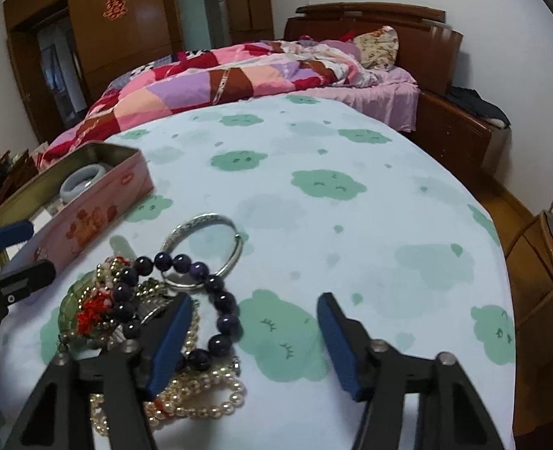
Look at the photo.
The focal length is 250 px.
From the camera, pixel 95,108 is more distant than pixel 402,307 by eighty-seven centimetres.
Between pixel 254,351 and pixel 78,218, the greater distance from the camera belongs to pixel 78,218.
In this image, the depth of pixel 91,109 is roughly one hundred six centimetres.
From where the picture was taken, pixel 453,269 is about fifteen centimetres away.
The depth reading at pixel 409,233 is eighteen centimetres.
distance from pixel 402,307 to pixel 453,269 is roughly six centimetres
